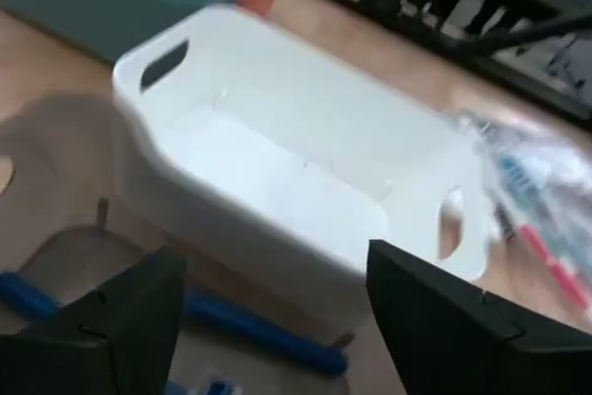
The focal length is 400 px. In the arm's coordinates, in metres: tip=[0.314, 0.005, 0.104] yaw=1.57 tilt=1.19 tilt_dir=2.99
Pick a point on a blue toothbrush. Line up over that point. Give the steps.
Blue toothbrush: pixel (259, 330)
Spot straight below the gripper: (179, 388)
Error right in the image ≈ 0.036 m
Error up in the image ≈ 0.029 m
Image right, in the arm's axes = (cos(yaw), sin(yaw)) = (cos(1.57), sin(1.57)) = (0.001, 1.000)
Image up, in the arm's axes = (-sin(yaw), cos(yaw)) = (-1.000, 0.001)
Move = error right × image right + error up × image up = 0.036 × (0.001, 1.000) + 0.029 × (-1.000, 0.001) = (-0.029, 0.036) m
Goal = tip + move = (0.314, 0.005) + (-0.029, 0.036) = (0.285, 0.041) m
Length of the move = √((-0.029)² + 0.036²) = 0.046 m
Lined up already (within 0.02 m)? 0.046 ≥ 0.02, so no
